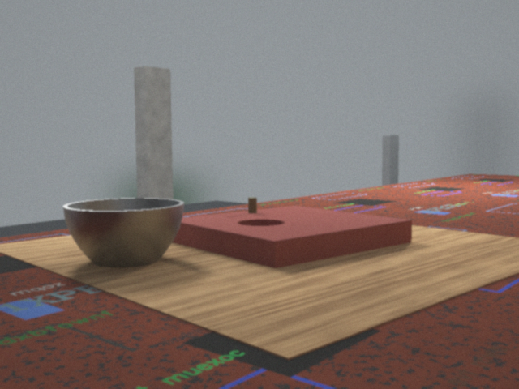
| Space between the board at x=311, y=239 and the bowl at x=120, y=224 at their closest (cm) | 2.7 |
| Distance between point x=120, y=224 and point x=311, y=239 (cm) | 13.9 |
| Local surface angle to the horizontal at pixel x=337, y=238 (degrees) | 90 |
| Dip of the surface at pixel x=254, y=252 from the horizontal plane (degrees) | 90 |
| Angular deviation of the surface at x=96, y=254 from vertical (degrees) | 35 |
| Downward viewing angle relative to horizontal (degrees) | 6 |
